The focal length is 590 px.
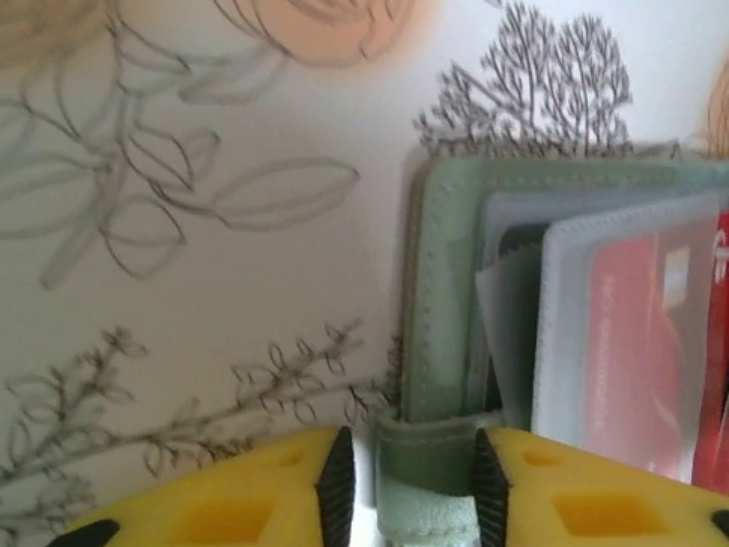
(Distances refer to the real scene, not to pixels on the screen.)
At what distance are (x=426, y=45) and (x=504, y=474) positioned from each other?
0.195 feet

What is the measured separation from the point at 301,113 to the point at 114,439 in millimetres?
49

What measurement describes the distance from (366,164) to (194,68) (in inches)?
1.03

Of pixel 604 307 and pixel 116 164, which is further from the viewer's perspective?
pixel 604 307

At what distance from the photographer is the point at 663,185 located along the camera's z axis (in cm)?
11.0

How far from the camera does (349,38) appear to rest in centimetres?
7.7

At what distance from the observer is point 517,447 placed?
0.266ft

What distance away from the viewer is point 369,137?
83 millimetres

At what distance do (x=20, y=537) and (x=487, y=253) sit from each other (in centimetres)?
7.4

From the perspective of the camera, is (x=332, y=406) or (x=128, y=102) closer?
(x=128, y=102)

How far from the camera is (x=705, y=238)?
10.6cm

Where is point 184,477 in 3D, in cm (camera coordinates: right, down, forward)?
(-2.3, 2.6, 7.8)

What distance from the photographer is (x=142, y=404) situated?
8.0 cm

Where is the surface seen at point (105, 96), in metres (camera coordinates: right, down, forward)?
(-0.029, -0.020, 0.067)

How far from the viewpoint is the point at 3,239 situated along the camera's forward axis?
2.63 inches

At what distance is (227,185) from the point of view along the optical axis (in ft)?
0.249
